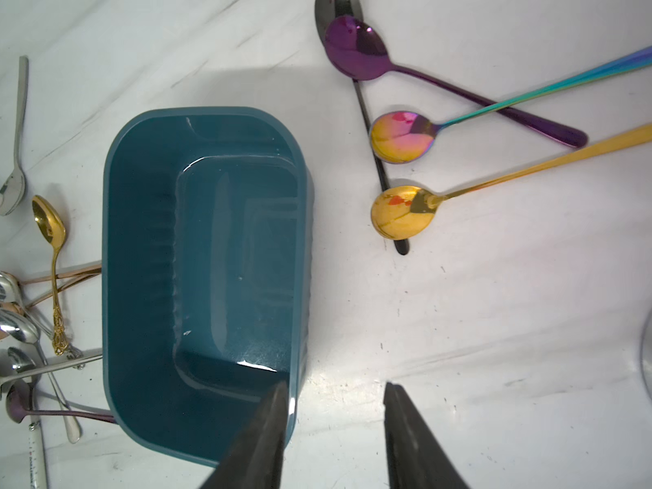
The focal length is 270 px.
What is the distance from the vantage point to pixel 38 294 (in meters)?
0.332

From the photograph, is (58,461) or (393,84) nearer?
(393,84)

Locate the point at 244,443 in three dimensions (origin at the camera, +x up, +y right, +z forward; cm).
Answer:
(-4.5, -2.0, 6.7)

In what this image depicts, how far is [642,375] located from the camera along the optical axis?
193 mm

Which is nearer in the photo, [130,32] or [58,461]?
[130,32]

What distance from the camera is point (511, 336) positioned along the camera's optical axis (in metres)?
0.213

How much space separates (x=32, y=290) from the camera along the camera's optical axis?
0.334 m

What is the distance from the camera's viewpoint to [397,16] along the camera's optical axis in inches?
8.78

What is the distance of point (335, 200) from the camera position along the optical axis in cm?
24.2

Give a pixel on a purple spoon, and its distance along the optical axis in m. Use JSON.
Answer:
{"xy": [355, 49], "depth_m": 0.212}

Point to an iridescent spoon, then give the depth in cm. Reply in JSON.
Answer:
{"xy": [403, 135], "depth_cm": 20.7}

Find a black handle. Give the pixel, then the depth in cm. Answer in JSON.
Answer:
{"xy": [363, 101], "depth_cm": 23.0}

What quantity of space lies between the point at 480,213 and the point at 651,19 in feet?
0.537

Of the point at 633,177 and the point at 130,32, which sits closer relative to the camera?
the point at 633,177

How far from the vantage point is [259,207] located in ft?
0.837

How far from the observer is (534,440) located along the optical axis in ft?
0.696

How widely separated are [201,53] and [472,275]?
31.2 cm

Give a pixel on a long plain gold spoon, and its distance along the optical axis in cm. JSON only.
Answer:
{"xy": [403, 212], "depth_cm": 20.6}

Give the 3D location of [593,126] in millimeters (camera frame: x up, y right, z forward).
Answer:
(80, 197, 194)

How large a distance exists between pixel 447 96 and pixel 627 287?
188mm

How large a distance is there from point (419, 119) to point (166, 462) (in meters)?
0.404
